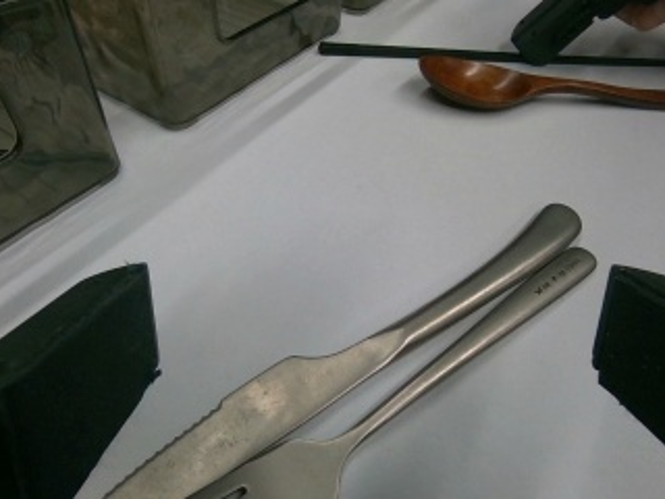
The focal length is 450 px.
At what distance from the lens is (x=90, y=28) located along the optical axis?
20.9cm

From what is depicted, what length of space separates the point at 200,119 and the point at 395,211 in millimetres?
111

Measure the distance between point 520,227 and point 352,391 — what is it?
4.20 inches

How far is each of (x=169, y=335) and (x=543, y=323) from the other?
0.436 ft

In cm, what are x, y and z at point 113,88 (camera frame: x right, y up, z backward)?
(-11.2, 8.2, -23.0)

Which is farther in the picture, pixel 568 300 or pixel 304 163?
pixel 304 163

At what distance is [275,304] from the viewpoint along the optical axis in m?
0.163

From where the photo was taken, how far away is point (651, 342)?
0.073 metres

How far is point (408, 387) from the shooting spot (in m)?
0.145

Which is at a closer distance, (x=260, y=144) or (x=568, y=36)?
(x=260, y=144)

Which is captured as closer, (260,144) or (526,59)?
(260,144)

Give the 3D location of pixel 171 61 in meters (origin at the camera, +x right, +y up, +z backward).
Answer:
(-0.072, 0.085, -0.202)

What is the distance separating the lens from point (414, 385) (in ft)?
0.476

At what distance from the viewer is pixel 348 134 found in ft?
0.751

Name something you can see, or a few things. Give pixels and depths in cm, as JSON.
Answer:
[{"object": "knife", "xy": [362, 364], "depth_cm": 14.9}]

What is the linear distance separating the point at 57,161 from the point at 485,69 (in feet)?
0.702

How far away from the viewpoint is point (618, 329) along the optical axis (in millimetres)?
79

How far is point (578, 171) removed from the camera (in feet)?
0.727
